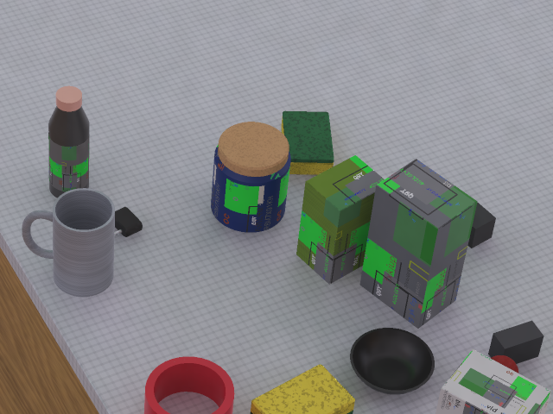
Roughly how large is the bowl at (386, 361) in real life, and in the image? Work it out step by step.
True size ≈ 9.3 cm
Endpoints: (350, 361), (434, 361)
Size in the image = 434 - 350 = 84 px
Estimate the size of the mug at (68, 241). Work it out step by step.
True size ≈ 11.8 cm
Endpoints: (68, 191), (68, 293)
Size in the image = 293 - 191 = 102 px
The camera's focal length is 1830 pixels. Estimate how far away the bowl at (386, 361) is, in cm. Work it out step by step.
Depth = focal length × true size / size in the image = 1830 × 9.3 / 84 = 202.6 cm
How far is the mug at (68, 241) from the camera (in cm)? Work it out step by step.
Depth = focal length × true size / size in the image = 1830 × 11.8 / 102 = 211.7 cm
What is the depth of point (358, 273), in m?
2.132
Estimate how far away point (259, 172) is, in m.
2.094
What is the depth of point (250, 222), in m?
2.146
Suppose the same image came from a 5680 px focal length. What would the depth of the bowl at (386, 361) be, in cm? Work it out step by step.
Depth = focal length × true size / size in the image = 5680 × 9.3 / 84 = 628.9 cm
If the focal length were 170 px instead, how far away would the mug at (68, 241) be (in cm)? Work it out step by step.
Depth = focal length × true size / size in the image = 170 × 11.8 / 102 = 19.7 cm
